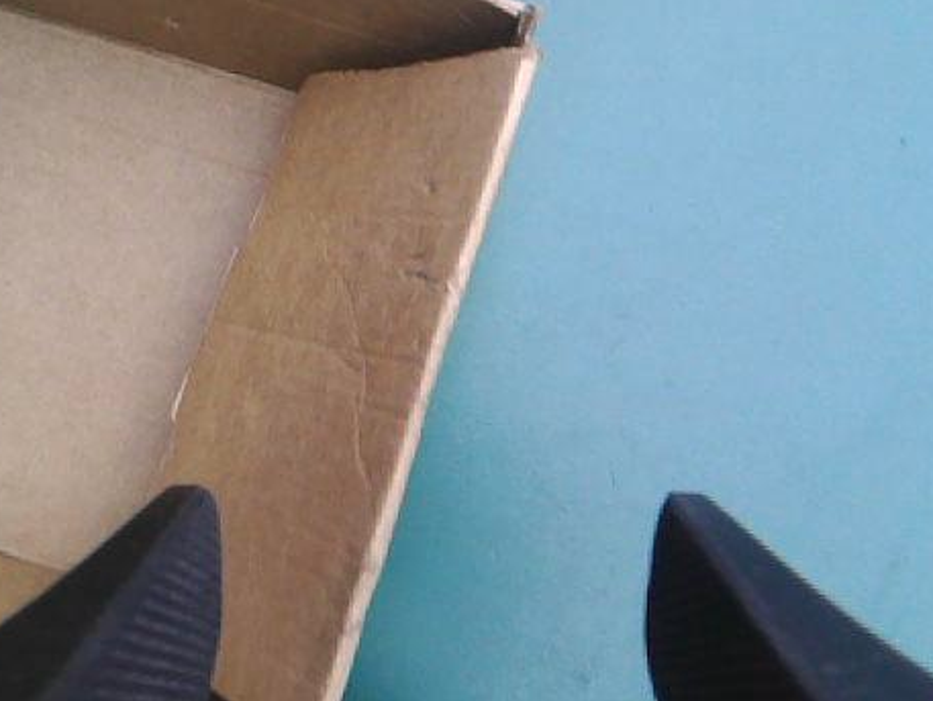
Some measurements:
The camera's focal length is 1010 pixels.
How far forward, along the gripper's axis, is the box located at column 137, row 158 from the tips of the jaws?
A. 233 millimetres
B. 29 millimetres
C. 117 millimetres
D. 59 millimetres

A

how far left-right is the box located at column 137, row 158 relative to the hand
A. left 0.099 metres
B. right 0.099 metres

A

